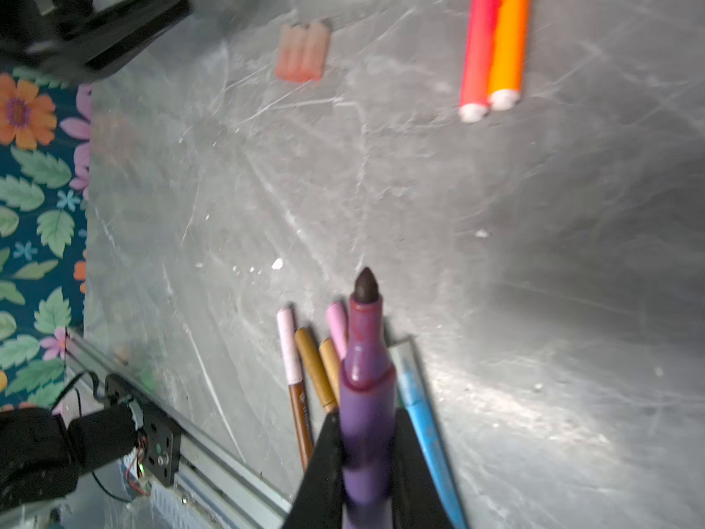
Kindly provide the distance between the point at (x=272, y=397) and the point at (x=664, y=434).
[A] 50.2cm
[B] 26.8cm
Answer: [B]
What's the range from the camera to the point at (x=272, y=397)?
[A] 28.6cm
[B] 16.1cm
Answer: [A]
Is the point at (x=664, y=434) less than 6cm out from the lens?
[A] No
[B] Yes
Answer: [A]
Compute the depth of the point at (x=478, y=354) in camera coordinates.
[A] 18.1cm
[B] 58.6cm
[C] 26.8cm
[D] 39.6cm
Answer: [A]
